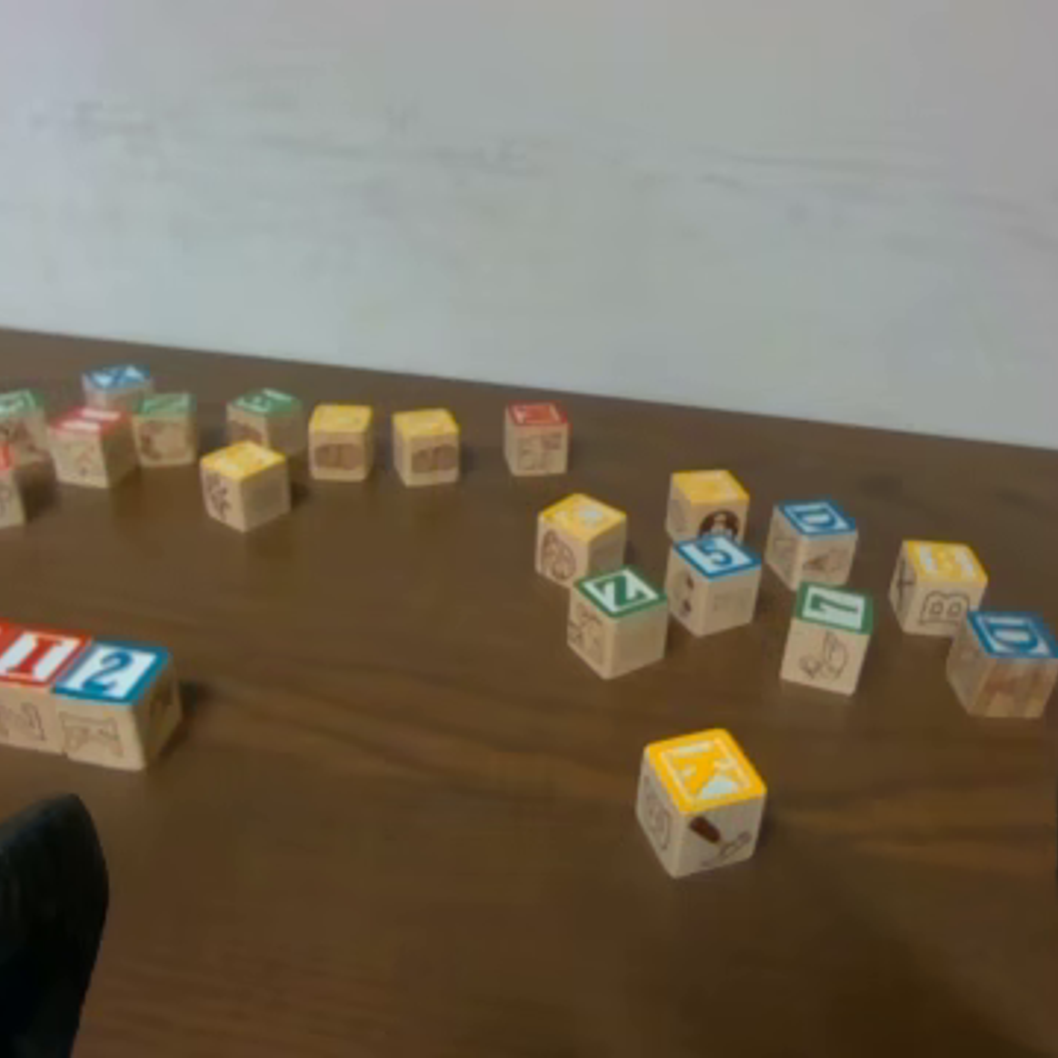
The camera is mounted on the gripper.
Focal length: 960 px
Cutting a taut straight cable from the camera to each object, which object, the tighter group or the lone yellow-topped block @ <697, 800>, gets the longer cable?
A: the tighter group
B: the lone yellow-topped block
A
Suppose the tighter group gets bumped rightward in the photo. Does that move it toward the centre?
A: yes
B: no
B
If the image centre were the origin and the x-axis pointed right, would the tighter group's x value be negative or positive?
A: positive
B: negative
A
